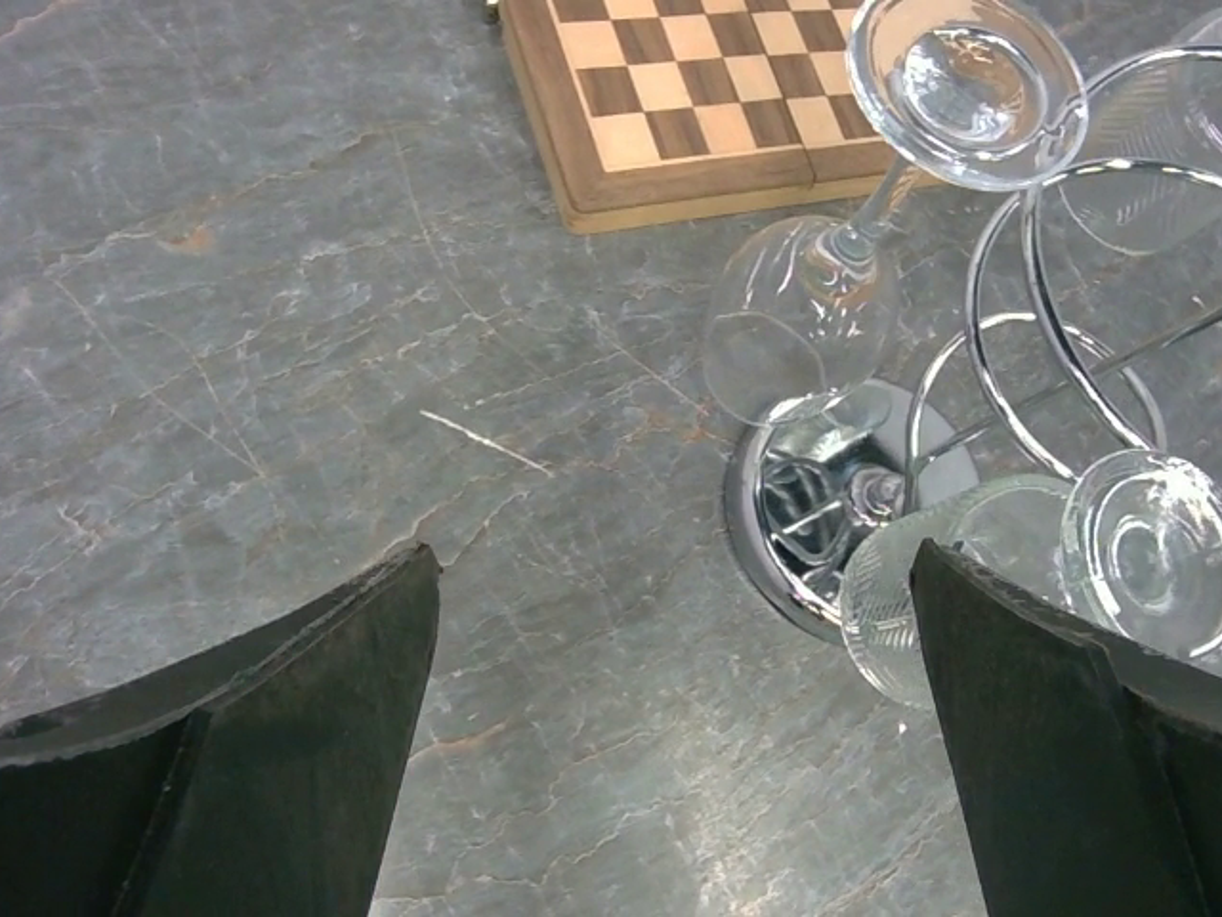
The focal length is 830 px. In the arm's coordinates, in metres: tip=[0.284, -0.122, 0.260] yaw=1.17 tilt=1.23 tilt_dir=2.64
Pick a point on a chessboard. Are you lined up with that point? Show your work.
Chessboard: at (699, 123)
Where the gripper would land if lowered vertically: (532, 675)
Error right in the image ≈ 0.072 m
Error up in the image ≈ 0.297 m
Image right, in the arm's axes = (cos(yaw), sin(yaw)) = (cos(1.17), sin(1.17)) = (0.390, 0.921)
Image up, in the arm's axes = (-sin(yaw), cos(yaw)) = (-0.921, 0.390)
Move = error right × image right + error up × image up = 0.072 × (0.390, 0.921) + 0.297 × (-0.921, 0.390) = (-0.245, 0.182) m
Goal = tip + move = (0.284, -0.122) + (-0.245, 0.182) = (0.039, 0.060) m
Length of the move = √((-0.245)² + 0.182²) = 0.305 m
Lined up (within 0.02 m)? 0.305 ≥ 0.02, so no
